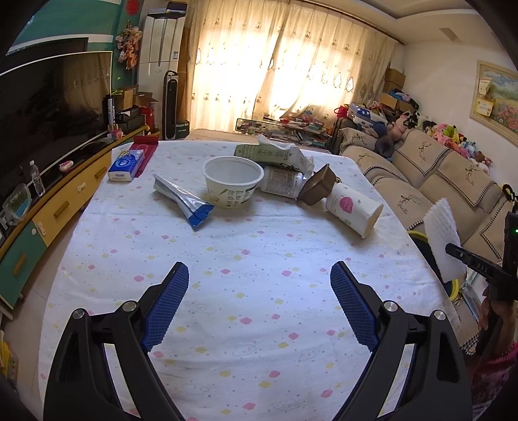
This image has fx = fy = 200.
How wide should I open the fingers to get around the white bowl? Measure in mm. Just the number. -> 73
Depth to the dotted white cloth at (259, 341), please. Measure in mm. Just the number. -> 155
How far away from the viewer does the white bowl sit? Measure in mm. Just the number. -> 316
